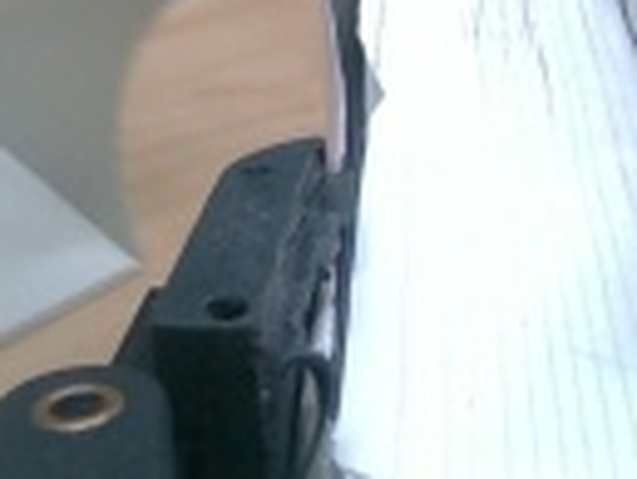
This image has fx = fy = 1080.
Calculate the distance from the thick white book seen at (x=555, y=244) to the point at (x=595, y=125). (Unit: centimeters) Approximately 2.9 centimeters.
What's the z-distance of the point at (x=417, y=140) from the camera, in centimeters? Approximately 11.9 centimeters.
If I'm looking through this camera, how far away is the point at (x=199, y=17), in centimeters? Its depth is about 51.6 centimeters.
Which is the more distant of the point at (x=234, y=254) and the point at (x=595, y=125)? The point at (x=595, y=125) is farther.
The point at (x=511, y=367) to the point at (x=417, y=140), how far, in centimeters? approx 4.0 centimeters
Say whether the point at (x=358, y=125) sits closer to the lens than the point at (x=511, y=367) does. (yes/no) No
